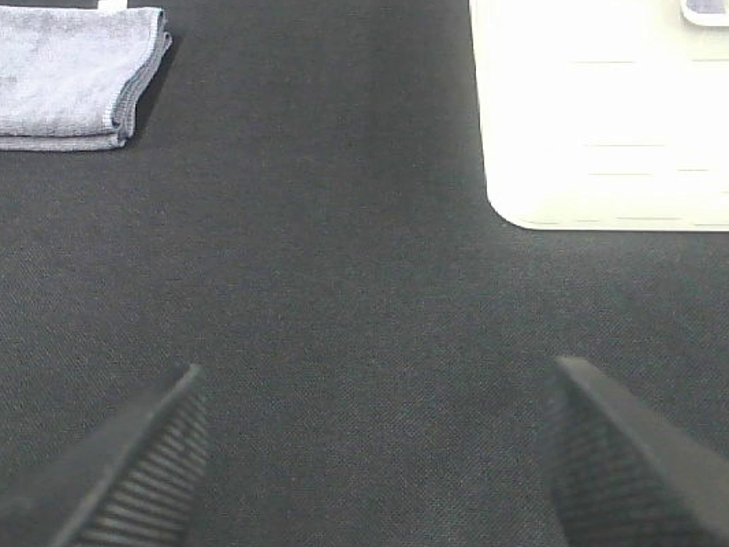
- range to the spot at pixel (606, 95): 14 in
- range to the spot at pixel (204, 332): 17 in
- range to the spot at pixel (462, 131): 20 in
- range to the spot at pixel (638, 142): 15 in
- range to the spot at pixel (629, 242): 18 in
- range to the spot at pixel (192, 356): 16 in
